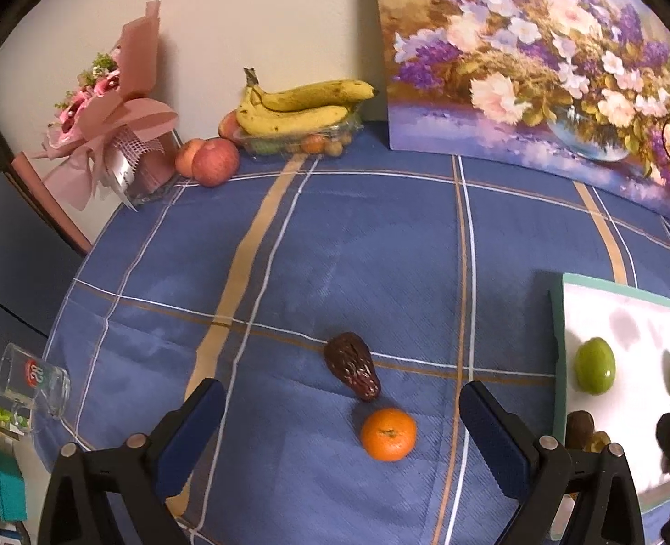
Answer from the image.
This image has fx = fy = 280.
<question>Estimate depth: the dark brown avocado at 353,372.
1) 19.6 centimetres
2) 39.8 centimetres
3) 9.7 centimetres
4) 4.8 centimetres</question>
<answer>1</answer>
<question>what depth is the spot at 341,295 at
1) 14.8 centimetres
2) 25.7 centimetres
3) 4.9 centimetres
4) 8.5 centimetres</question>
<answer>2</answer>
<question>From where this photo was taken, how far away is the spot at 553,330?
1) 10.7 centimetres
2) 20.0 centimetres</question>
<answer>2</answer>
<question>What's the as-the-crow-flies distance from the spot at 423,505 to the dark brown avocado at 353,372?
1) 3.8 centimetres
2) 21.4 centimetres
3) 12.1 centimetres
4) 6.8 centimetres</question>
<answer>3</answer>
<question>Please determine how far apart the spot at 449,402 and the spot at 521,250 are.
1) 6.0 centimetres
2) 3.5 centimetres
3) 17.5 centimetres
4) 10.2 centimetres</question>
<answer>3</answer>
